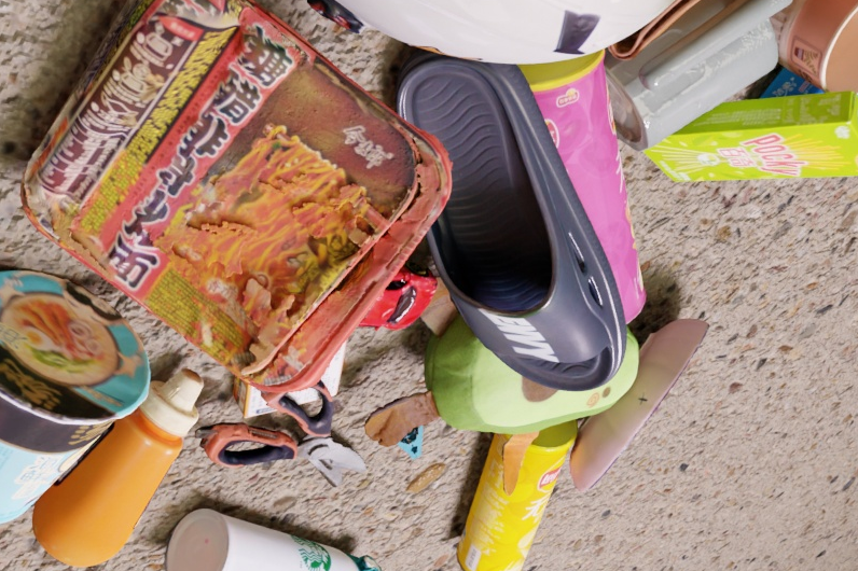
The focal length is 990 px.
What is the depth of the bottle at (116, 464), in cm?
66.6
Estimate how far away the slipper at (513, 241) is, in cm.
62.5
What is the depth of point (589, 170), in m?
0.637
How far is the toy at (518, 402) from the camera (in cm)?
78.3
